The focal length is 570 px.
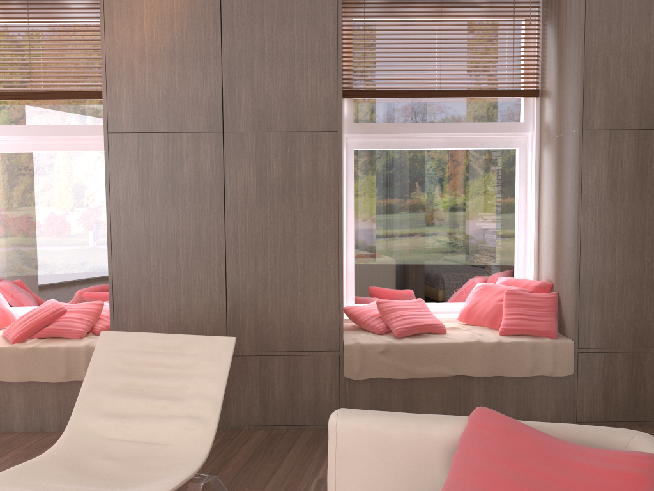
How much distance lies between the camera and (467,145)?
4.06 meters

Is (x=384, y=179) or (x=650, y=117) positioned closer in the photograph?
(x=650, y=117)

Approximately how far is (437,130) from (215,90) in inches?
62.4

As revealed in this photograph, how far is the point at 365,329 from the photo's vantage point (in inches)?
147

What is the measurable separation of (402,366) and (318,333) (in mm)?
543

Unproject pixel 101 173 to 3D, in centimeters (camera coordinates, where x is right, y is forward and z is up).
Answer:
(-162, 407, 52)

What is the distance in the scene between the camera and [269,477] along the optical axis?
2.85m

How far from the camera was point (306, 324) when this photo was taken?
343 cm

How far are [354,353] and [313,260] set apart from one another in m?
0.61

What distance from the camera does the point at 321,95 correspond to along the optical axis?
3338 mm

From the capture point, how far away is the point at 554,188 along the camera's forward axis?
3.73 m

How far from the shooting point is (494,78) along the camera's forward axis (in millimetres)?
3912

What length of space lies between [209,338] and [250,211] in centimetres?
99

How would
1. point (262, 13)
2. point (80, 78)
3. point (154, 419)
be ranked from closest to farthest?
point (154, 419)
point (262, 13)
point (80, 78)

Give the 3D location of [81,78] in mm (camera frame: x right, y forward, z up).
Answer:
(-1720, 3966, 1165)

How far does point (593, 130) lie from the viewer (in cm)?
339

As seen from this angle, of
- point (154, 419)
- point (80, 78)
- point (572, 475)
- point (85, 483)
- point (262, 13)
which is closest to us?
point (572, 475)

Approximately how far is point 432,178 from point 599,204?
3.75ft

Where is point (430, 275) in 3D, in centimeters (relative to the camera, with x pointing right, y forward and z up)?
(76, 414, -22)

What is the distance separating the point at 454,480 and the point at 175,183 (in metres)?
2.47

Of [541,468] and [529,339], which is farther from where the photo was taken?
[529,339]

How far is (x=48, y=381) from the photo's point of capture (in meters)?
3.40
